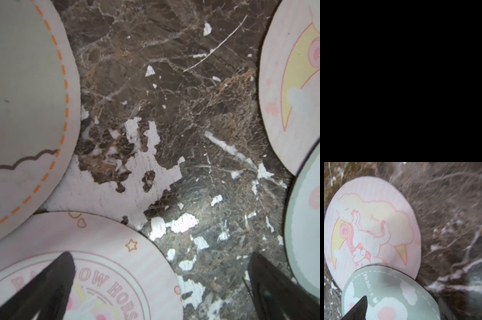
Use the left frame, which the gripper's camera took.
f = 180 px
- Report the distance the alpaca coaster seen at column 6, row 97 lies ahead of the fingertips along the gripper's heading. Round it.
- 4cm
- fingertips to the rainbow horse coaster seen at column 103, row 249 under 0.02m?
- no
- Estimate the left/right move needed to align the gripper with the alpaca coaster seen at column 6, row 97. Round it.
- left by 9cm
